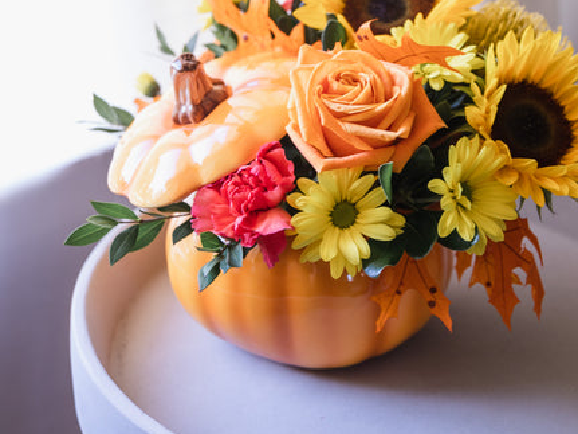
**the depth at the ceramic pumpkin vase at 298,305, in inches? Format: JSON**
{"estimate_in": 31.1}

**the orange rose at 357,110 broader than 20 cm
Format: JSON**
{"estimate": false}

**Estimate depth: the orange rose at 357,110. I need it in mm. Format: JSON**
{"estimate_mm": 717}

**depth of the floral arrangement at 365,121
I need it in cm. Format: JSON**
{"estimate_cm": 72.5}

